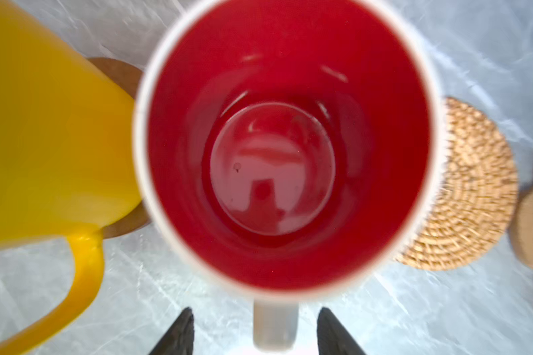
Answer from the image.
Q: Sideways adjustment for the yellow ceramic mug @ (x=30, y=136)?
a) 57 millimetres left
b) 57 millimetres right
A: a) 57 millimetres left
